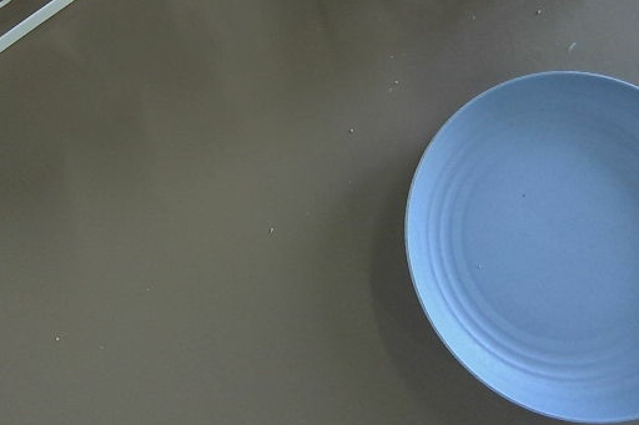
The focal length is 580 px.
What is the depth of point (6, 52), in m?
0.432
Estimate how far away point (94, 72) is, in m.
0.428
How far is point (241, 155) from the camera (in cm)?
41.5
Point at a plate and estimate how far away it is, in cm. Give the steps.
Pixel: (533, 200)
Opposite edges: (531, 75), (531, 409)
Apparent size = 409 − 75 = 334 px
Real size ≈ 21.6 cm
Distance from the camera = focal length × real size ÷ apparent size = 580 × 21.6 ÷ 334 = 37.5 cm
